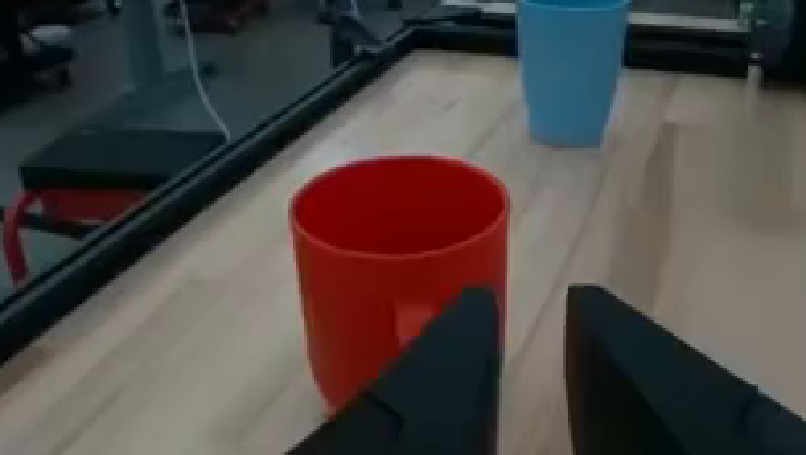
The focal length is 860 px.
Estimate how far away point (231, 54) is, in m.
3.46
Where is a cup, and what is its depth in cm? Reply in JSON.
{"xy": [400, 218], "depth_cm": 37.9}
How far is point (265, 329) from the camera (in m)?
0.41
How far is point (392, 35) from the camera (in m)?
0.81
